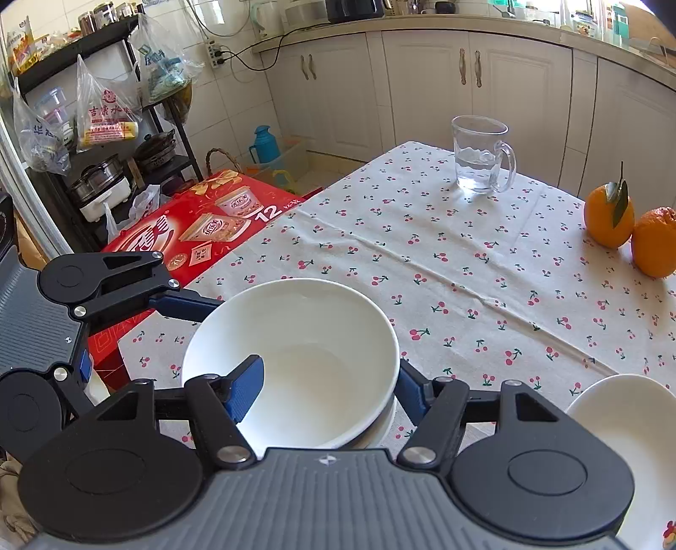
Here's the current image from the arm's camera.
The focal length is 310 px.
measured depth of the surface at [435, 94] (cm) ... 99.6
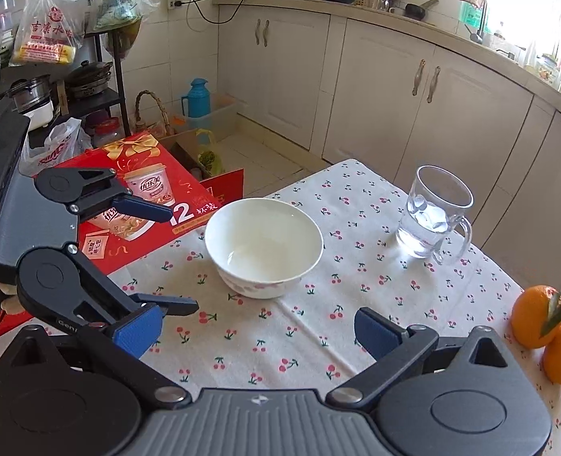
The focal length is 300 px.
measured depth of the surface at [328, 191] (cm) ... 43.3
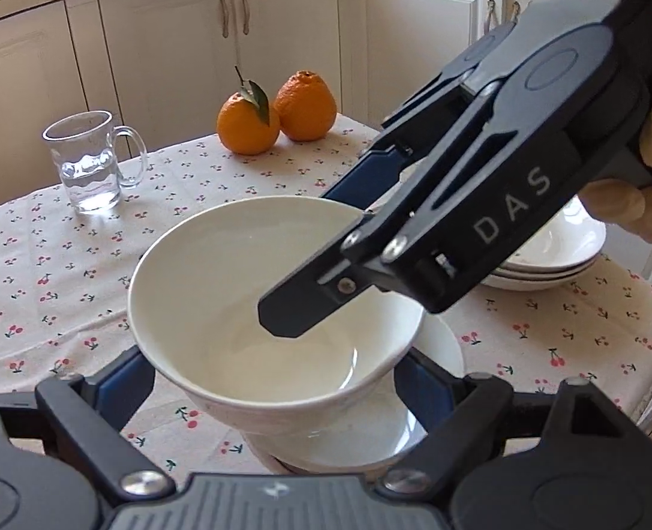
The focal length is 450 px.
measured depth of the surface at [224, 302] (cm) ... 18.4
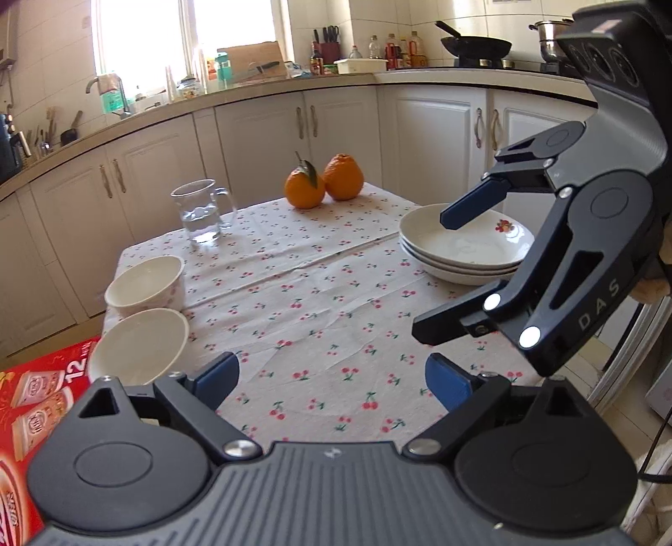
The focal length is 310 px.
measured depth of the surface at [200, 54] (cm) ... 119.0
